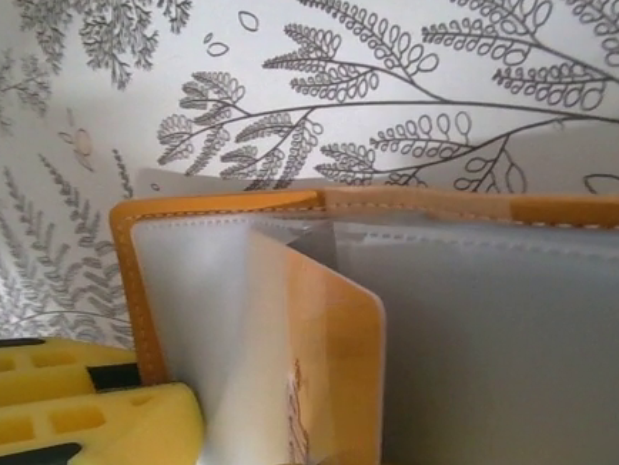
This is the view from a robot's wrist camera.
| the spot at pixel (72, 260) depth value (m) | 0.175 |
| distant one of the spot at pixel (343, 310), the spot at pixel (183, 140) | spot at pixel (183, 140) |
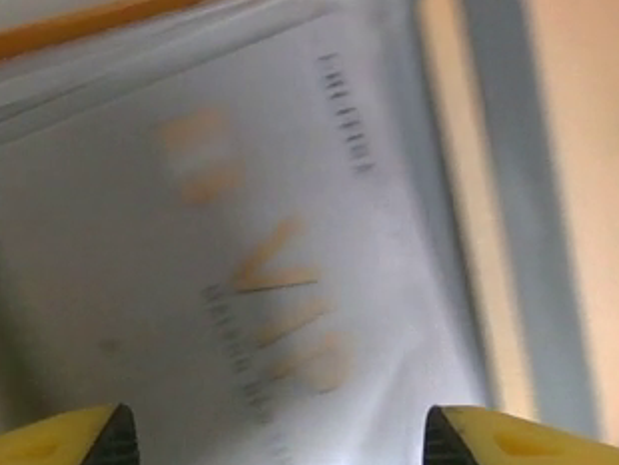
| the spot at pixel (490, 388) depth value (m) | 0.131 |
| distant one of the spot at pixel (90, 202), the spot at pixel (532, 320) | spot at pixel (532, 320) |
